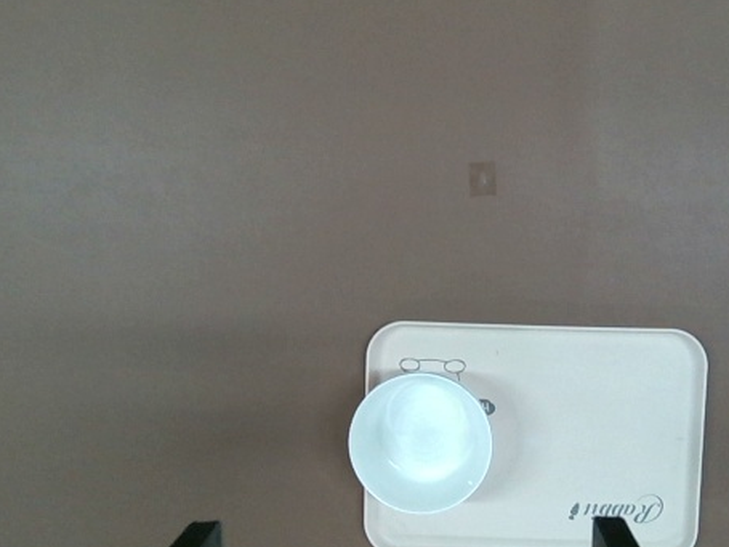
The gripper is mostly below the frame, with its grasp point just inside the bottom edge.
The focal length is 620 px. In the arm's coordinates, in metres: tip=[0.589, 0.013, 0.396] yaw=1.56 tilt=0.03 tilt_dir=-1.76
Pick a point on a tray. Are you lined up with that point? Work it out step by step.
Tray: at (596, 409)
Spot straight below the gripper: (454, 328)
Error right in the image ~ 0.128 m
Error up in the image ~ -0.078 m
Image right, in the arm's axes = (cos(yaw), sin(yaw)) = (cos(1.56), sin(1.56)) = (0.011, 1.000)
Image up, in the arm's axes = (-sin(yaw), cos(yaw)) = (-1.000, 0.011)
Move = error right * image right + error up * image up = 0.128 * (0.011, 1.000) + (-0.078) * (-1.000, 0.011) = (0.079, 0.127) m
Goal = tip + move = (0.589, 0.013) + (0.079, 0.127) = (0.668, 0.140) m
Distance to move = sqrt(0.079**2 + 0.127**2) = 0.150 m
Lined up (within 0.02 m)? 0.150 >= 0.02, so no
